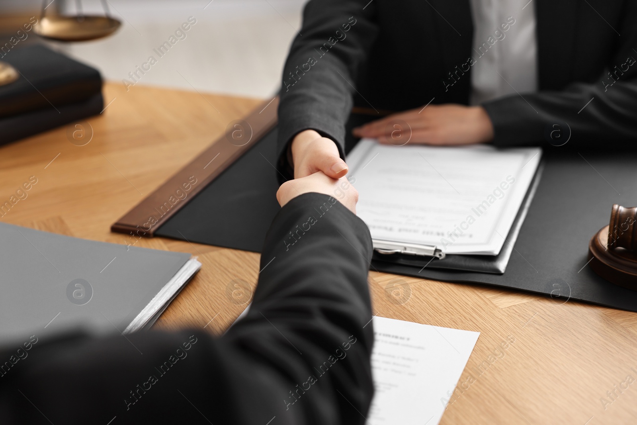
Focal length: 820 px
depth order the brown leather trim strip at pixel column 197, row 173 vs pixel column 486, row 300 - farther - The brown leather trim strip at pixel column 197, row 173
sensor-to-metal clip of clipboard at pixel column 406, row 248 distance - 884 millimeters
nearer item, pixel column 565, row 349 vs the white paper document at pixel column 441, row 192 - Pixel column 565, row 349
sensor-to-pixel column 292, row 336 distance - 627 millimeters
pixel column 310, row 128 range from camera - 984 millimeters
